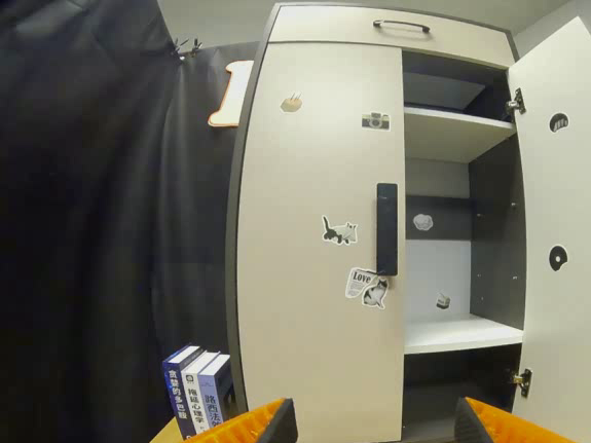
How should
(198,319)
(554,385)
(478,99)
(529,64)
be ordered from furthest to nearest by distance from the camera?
(198,319) > (478,99) > (529,64) > (554,385)

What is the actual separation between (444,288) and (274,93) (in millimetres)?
633

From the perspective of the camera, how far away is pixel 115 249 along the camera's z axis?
0.735m

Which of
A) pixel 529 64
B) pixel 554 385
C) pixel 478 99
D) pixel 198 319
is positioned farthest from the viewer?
pixel 198 319

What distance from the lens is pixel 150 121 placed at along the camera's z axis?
89.4 centimetres

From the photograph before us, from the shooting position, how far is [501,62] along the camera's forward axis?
1.622 ft

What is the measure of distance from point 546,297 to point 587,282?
0.105 m

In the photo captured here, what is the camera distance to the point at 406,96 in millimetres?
732

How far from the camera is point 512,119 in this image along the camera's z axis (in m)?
0.513

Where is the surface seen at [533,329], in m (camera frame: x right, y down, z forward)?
(0.388, 0.199, 0.410)

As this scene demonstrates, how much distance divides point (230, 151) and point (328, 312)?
26.73 inches

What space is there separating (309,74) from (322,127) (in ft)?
0.408

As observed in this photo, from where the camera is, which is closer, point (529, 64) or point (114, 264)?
point (529, 64)

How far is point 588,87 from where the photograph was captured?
27.6cm

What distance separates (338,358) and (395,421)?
167mm

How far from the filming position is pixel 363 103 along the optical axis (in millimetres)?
495

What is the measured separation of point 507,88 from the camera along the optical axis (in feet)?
1.662

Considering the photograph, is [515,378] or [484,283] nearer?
[515,378]

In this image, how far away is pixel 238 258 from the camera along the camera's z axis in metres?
0.471

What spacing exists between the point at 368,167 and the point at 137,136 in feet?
2.274

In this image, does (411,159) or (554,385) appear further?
(411,159)

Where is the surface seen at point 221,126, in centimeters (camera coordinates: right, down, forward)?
(-24.0, -33.1, 97.0)

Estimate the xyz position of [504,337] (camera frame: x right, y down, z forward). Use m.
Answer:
(0.351, 0.224, 0.446)
